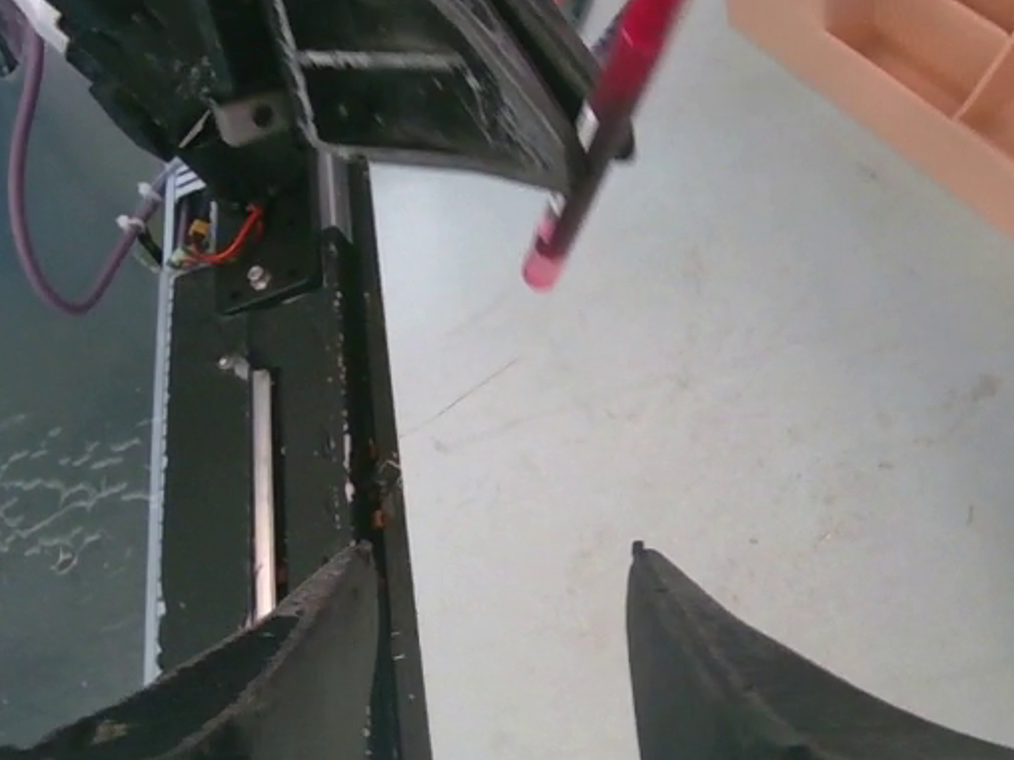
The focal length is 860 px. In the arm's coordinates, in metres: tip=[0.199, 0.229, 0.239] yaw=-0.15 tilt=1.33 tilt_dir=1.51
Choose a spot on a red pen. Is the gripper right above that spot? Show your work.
Red pen: pixel (641, 28)
Going straight down, the gripper lands at: (701, 725)
Offset right in the picture: about 0.037 m (measured parallel to the ground, though from here the point appears left of the landing spot)
Offset up in the picture: about 0.085 m
Picture right, in the arm's axes = (cos(yaw), sin(yaw)) = (cos(-0.15), sin(-0.15)) = (0.989, -0.149)
Picture up, in the arm's axes = (-sin(yaw), cos(yaw)) = (0.149, 0.989)
Move = offset right * picture right + offset up * picture up = 0.037 * (0.989, -0.149) + 0.085 * (0.149, 0.989) = (0.049, 0.079) m
New position = tip + move = (0.199, 0.229) + (0.049, 0.079) = (0.248, 0.308) m
Distance to move = sqrt(0.049^2 + 0.079^2) = 0.093 m
Lined up (within 0.02 m)? 0.093 >= 0.02, so no
